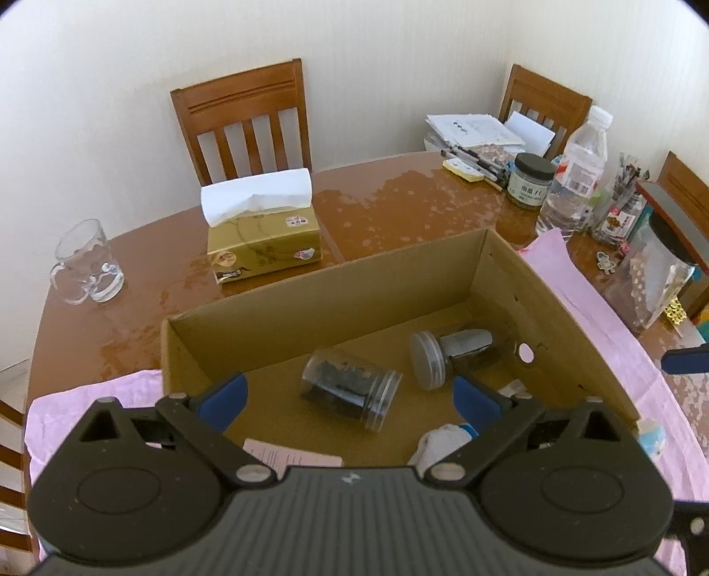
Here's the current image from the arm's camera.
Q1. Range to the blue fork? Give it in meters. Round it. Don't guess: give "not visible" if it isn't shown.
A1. not visible

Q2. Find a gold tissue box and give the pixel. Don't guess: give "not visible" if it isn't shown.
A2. x=263, y=247

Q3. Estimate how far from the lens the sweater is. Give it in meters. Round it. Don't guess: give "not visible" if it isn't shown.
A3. not visible

